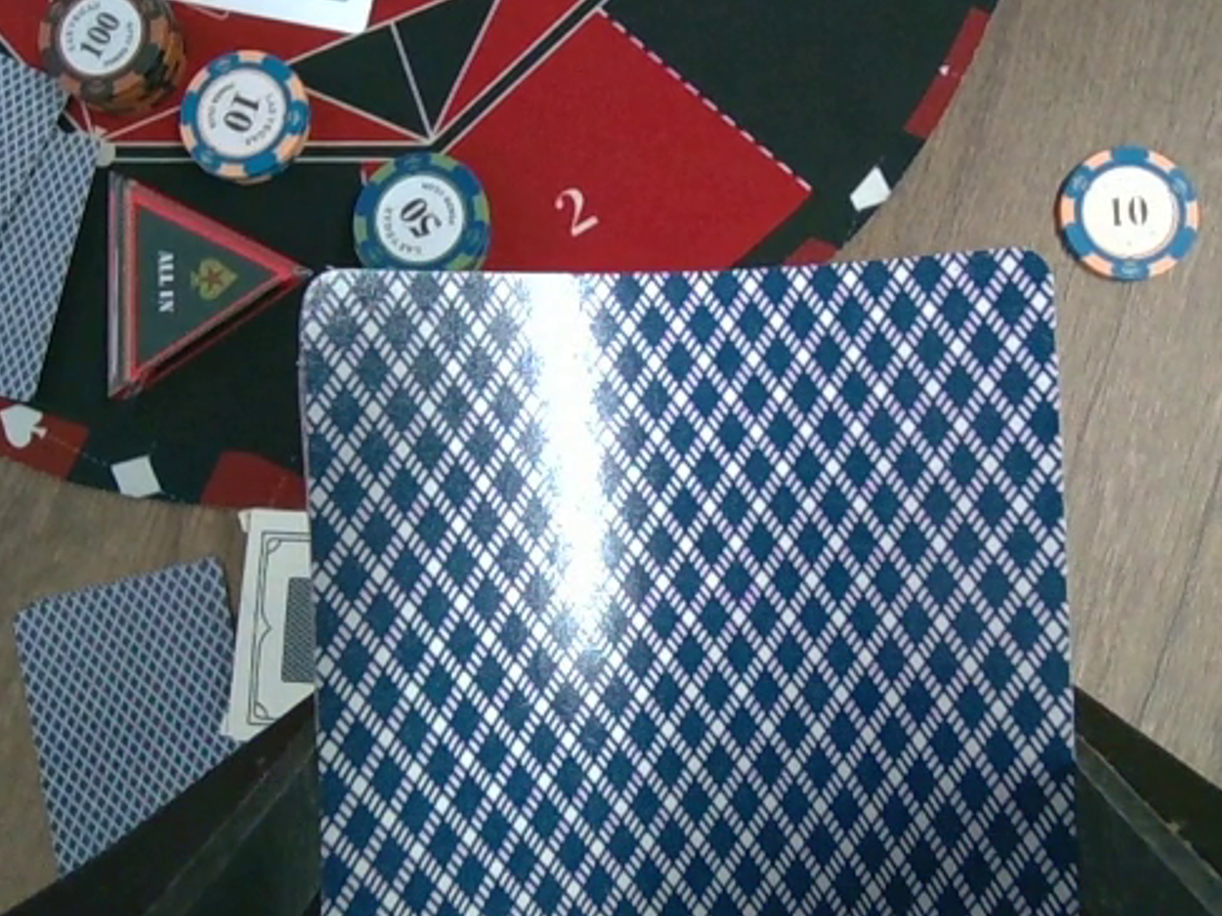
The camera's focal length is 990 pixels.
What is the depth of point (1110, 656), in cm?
27.9
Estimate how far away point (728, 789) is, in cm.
7.4
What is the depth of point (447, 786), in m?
0.073
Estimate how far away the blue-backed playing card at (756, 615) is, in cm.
7.4
